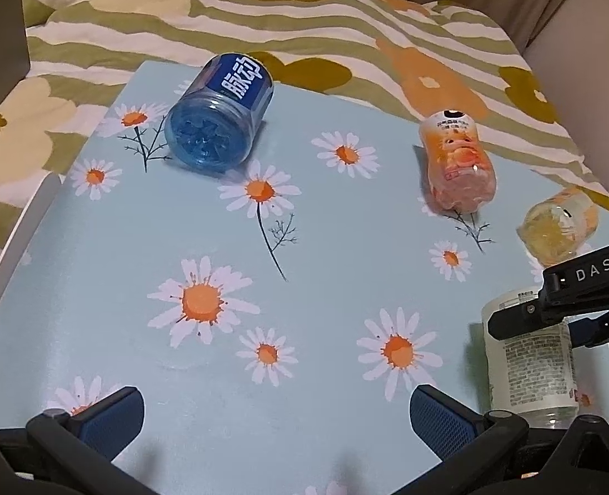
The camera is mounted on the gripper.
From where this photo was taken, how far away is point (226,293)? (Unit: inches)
about 10 inches
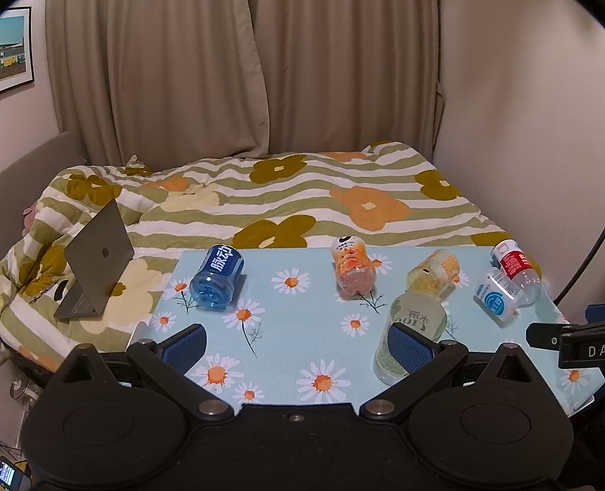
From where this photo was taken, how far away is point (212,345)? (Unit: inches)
about 14 inches
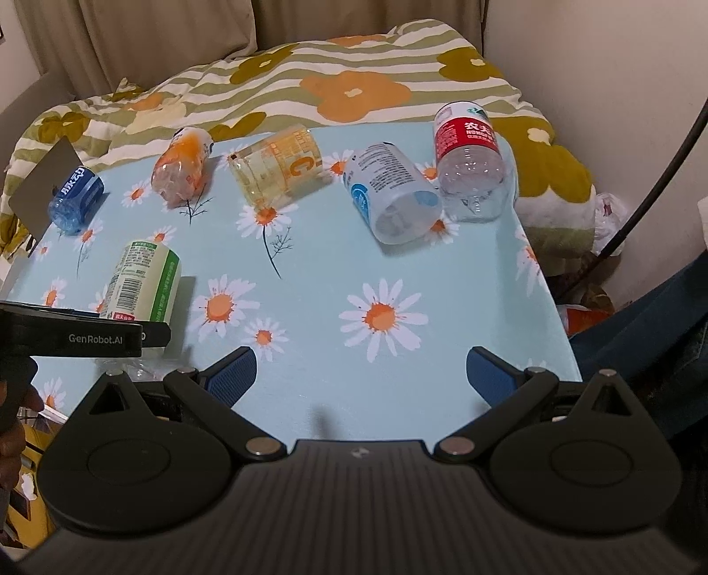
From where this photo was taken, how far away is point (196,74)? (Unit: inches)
about 42 inches
